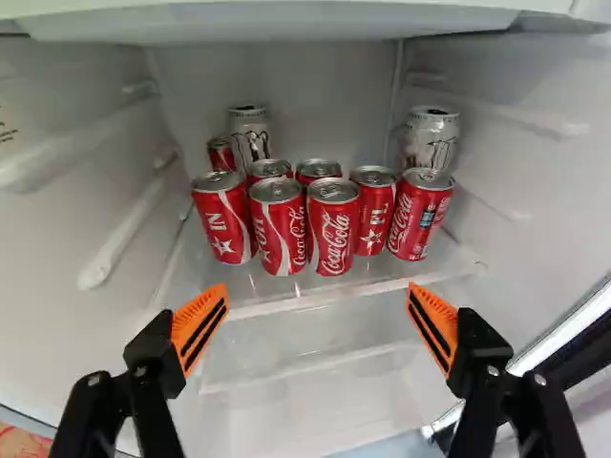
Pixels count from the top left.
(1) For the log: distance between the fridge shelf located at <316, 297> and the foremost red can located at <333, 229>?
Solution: approx 81 millimetres
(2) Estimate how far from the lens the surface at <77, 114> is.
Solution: 174 millimetres.
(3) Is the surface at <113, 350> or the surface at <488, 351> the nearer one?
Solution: The surface at <488, 351>.
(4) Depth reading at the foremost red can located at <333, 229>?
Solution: It's roughly 225 millimetres from the lens.
